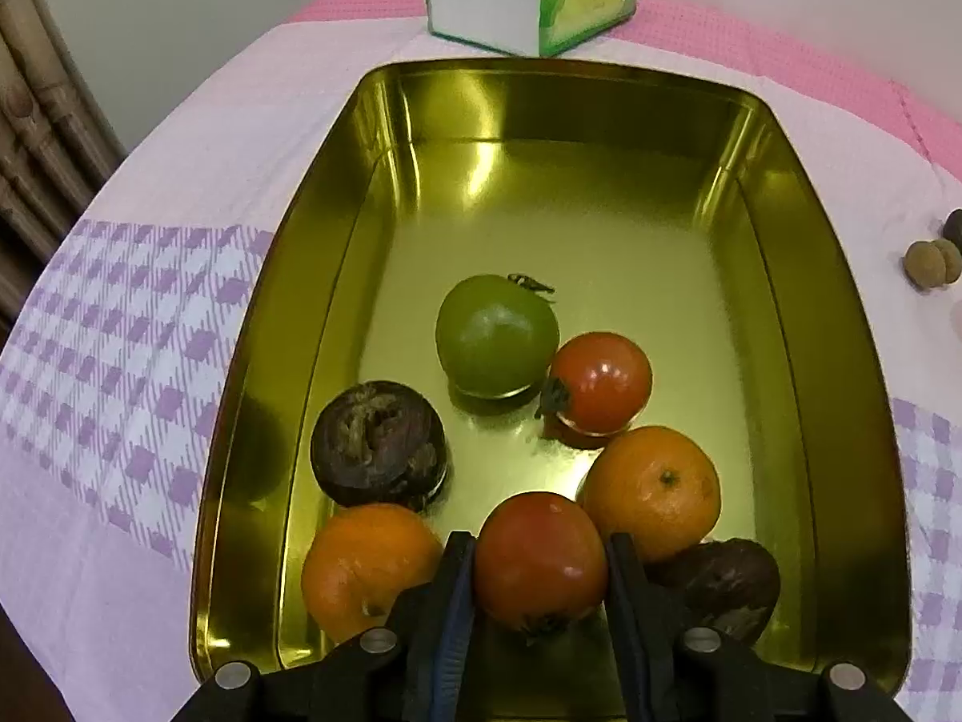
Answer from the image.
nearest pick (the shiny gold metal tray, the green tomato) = The green tomato.
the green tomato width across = 3.6 centimetres.
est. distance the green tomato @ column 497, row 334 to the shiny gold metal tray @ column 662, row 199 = 11.7 centimetres.
